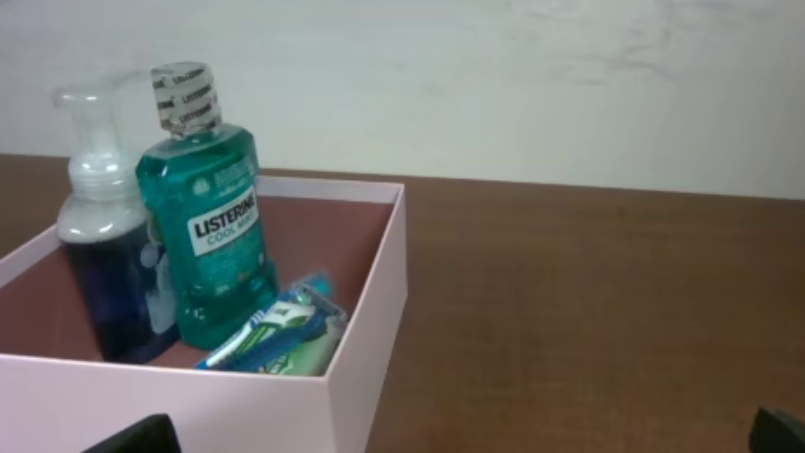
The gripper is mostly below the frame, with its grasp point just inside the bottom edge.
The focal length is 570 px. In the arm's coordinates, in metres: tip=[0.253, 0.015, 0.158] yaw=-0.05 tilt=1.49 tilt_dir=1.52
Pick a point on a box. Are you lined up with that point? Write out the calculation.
Box: pixel (18, 394)
Spot straight below the gripper: below the image
Error right in the image ~ -0.183 m
Error up in the image ~ 0.107 m
Image right, in the arm's axes = (cos(yaw), sin(yaw)) = (cos(-0.05), sin(-0.05)) = (0.999, -0.050)
Image up, in the arm's axes = (-sin(yaw), cos(yaw)) = (0.050, 0.999)
Move = error right * image right + error up * image up = -0.183 * (0.999, -0.050) + 0.107 * (0.050, 0.999) = (-0.177, 0.116) m
Goal = tip + move = (0.253, 0.015) + (-0.177, 0.116) = (0.076, 0.131) m
Length of the move = sqrt((-0.177)**2 + 0.116**2) = 0.212 m
Lined up (within 0.02 m)? 0.212 >= 0.02, so no
